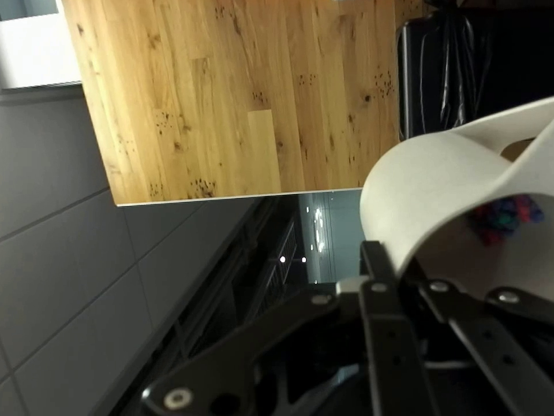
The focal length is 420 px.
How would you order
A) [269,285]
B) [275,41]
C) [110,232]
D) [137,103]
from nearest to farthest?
[275,41]
[137,103]
[110,232]
[269,285]

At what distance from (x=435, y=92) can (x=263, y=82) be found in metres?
0.740

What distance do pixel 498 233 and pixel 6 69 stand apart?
2408mm

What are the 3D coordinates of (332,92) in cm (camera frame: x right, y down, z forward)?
(24.2, -50.5, 183.7)

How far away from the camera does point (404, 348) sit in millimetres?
90

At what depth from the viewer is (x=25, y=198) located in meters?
2.158

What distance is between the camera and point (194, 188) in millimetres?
2053

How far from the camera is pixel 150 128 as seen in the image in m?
2.015

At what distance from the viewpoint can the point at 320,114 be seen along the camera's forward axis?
73.47 inches

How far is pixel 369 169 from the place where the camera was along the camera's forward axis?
6.202ft

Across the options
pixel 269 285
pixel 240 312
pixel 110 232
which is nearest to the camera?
pixel 110 232

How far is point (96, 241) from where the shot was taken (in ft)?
8.678

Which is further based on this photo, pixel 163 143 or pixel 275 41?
pixel 163 143

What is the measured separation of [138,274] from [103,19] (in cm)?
173.3

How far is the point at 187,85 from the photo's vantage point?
6.362 feet

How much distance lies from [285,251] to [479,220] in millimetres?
6273

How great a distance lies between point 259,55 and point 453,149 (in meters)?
1.804

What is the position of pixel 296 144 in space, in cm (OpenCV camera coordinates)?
(9.2, -28.6, 191.6)

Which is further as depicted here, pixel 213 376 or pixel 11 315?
pixel 11 315

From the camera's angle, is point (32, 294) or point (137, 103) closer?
point (137, 103)

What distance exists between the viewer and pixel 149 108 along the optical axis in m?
1.993

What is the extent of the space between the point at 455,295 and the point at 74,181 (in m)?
2.652

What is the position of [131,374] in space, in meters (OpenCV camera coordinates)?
(-0.972, 1.117, 2.933)
